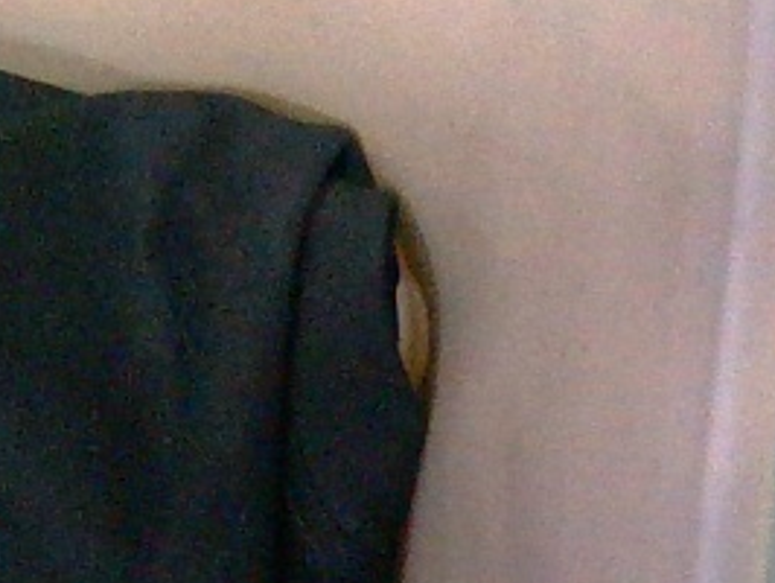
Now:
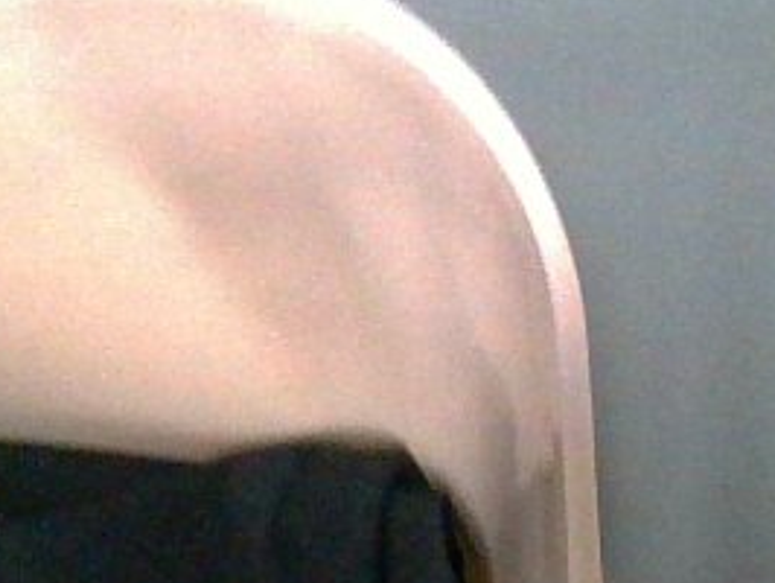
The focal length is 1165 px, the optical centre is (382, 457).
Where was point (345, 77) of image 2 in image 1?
out of view
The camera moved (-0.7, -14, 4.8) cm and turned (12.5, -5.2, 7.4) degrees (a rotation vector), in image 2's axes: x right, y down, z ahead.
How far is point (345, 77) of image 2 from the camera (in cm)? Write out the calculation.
Match in image 1: out of view, so can't triangulate
Estimated depth ≈ 12.8 cm
